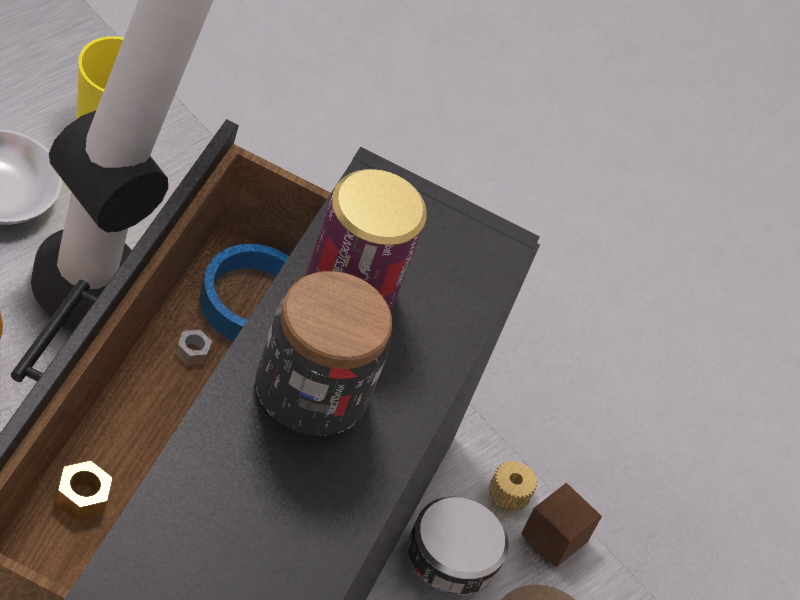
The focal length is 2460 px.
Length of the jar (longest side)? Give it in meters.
0.13 m
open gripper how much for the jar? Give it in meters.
0.09 m
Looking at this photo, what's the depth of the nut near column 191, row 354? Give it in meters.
2.04 m
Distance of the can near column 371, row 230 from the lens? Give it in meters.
1.86 m
